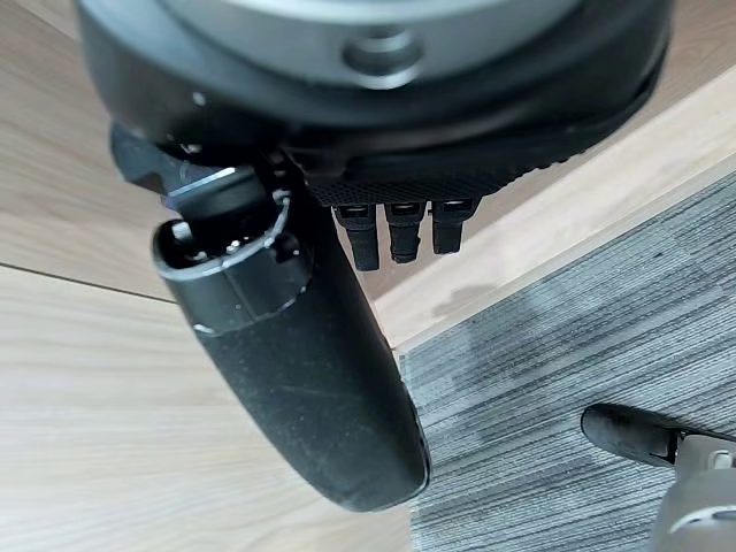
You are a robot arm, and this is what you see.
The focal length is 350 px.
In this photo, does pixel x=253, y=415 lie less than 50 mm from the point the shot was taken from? no
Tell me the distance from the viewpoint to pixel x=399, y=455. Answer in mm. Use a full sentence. The camera is separated from pixel x=399, y=455 by 90 mm.
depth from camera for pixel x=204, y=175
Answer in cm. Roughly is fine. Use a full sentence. Pixel x=204, y=175 is at a depth of 6 cm.
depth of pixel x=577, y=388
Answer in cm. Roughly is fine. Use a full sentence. Relative to the camera, pixel x=577, y=388 sits at a depth of 55 cm.
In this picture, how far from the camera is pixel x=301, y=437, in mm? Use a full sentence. From the lens, pixel x=301, y=437 is about 79 mm away.
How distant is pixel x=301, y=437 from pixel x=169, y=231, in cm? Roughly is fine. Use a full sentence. Going straight from pixel x=169, y=231 to pixel x=301, y=437 covers 5 cm.
